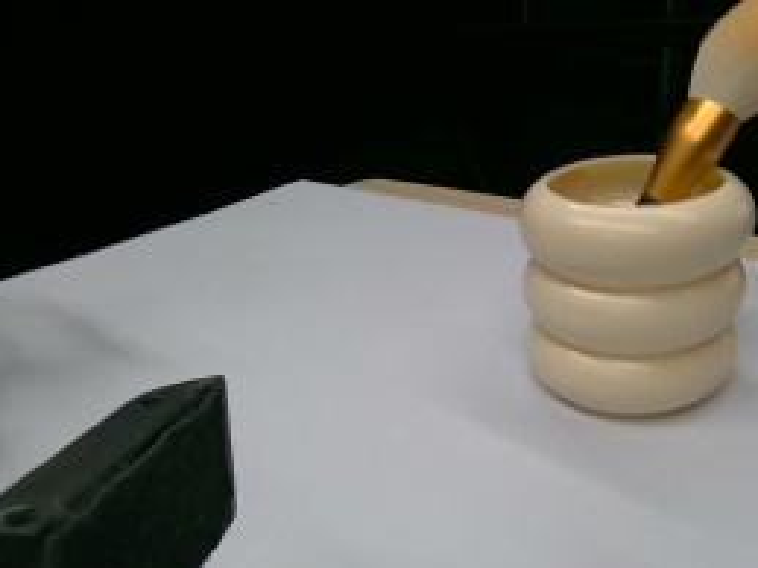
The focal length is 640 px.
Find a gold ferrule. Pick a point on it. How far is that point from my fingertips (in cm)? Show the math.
Where the fingertips would meet: at (517, 388), depth: about 11.2 cm
Gold ferrule: at (698, 136), depth: about 27.6 cm
Forward = object depth - fingertip depth = 27.6 - 11.2 = 16.4 cm
Right of the fingertips: about 9.1 cm
Down from the fingertips: about -10.0 cm
Straight-line distance = sqrt(forward^2 + right^2 + down^2) = sqrt(16.4^2 + 9.1^2 + (-10.0)^2) = 21.3 cm
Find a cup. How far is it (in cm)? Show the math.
Pixel: (633, 270)
Opposite edges: (525, 285), (744, 285)
Size in pixels = 744 - 525 = 219 px
Physical size: about 9.5 cm
Depth = focal length * physical size / size in pixels = 640 * 9.5 / 219 = 27.8 cm
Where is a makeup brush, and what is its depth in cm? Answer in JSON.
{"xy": [753, 54], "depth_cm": 25.8}
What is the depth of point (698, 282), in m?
0.26
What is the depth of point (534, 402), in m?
0.31
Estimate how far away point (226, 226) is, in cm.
61.2
